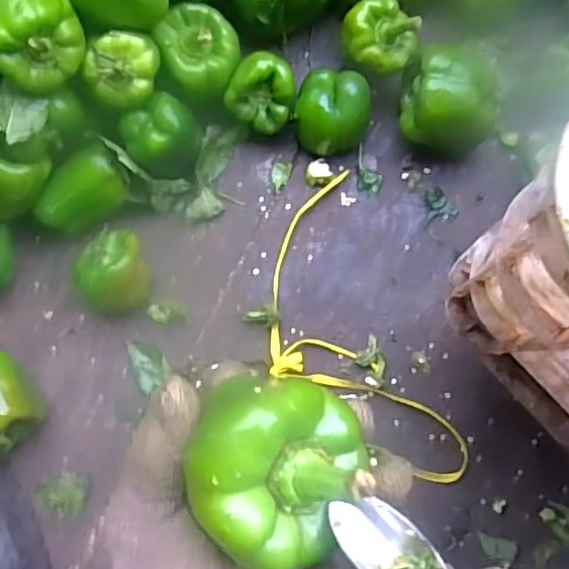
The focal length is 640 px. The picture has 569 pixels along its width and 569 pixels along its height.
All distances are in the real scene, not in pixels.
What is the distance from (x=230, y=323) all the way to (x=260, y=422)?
370 mm

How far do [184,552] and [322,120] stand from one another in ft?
1.317

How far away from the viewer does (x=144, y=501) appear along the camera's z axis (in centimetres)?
25.1

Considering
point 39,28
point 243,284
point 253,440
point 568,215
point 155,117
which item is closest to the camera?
point 568,215

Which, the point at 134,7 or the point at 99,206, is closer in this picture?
the point at 134,7

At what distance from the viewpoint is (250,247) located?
606 mm

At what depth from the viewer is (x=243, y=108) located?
0.580 m

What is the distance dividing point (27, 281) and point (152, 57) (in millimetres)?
256

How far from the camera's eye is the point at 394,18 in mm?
552

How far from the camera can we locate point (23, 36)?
1.527 ft

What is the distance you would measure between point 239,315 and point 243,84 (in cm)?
20.9

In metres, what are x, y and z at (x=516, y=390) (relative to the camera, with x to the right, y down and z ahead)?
(0.160, 0.073, 0.442)

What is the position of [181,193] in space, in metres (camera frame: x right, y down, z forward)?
(-0.099, -0.088, 0.611)

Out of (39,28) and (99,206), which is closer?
(39,28)

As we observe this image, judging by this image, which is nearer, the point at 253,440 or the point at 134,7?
the point at 253,440

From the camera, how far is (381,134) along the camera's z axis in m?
0.611

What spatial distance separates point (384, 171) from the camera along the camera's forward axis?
60.9 centimetres

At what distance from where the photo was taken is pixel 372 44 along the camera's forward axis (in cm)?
54.7

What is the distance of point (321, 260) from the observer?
0.601 meters

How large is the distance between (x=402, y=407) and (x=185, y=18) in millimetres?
399

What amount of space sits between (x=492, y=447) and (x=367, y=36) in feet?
1.221

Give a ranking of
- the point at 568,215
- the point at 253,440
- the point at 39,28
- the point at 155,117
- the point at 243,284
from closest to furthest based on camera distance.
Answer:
the point at 568,215, the point at 253,440, the point at 39,28, the point at 155,117, the point at 243,284

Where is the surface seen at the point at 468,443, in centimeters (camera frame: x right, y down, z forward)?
(16.2, 14.0, 56.5)
